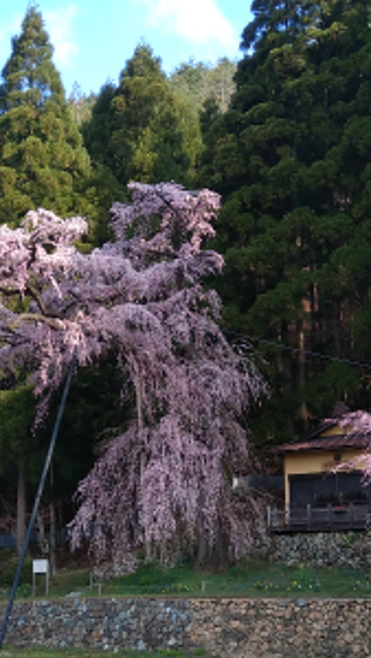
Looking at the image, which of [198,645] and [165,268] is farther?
[165,268]

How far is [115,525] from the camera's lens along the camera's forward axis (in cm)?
2167

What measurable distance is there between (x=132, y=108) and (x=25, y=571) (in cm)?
1596

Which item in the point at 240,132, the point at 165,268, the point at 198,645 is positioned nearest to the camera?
the point at 198,645

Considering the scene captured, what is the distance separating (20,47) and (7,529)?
1539cm

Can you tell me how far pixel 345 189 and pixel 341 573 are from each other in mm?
10483

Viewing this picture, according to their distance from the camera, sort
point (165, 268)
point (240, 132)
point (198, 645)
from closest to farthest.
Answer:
point (198, 645), point (165, 268), point (240, 132)

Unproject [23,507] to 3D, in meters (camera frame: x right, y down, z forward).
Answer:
(-4.45, 4.89, 26.13)

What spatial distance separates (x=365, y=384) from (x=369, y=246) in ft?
11.3

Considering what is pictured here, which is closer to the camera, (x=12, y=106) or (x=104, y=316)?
(x=104, y=316)

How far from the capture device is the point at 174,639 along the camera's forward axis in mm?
18669

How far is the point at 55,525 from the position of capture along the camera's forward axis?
94.4 feet

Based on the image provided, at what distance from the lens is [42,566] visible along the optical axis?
68.1 feet

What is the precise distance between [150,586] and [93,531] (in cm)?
197

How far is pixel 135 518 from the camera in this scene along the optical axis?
21.7 meters

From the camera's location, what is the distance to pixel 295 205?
1028 inches

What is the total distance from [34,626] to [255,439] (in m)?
7.37

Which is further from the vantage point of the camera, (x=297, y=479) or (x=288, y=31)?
(x=288, y=31)

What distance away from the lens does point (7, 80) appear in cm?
3113

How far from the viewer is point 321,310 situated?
26.5 m

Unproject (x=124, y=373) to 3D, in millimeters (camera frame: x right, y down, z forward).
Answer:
(-1568, 1159, 24663)

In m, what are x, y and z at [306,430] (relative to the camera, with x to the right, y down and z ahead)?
(3.17, 2.68, 25.23)

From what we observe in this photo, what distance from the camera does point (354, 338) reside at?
76.3 ft
